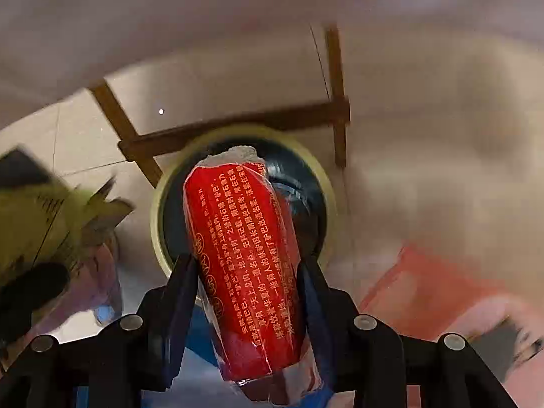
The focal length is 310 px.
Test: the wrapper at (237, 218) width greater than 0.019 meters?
yes
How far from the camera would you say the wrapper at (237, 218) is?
around 108 millimeters
